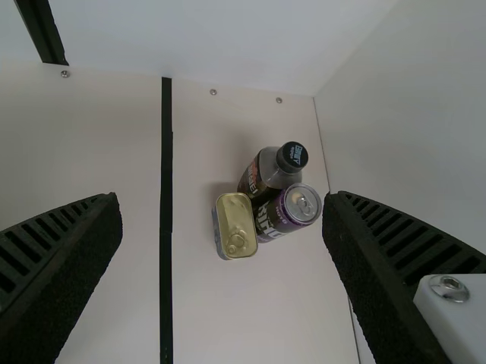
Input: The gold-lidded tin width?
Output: 6.1 cm
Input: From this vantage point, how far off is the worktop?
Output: 46.5 cm
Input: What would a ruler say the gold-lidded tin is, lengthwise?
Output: 9.7 cm
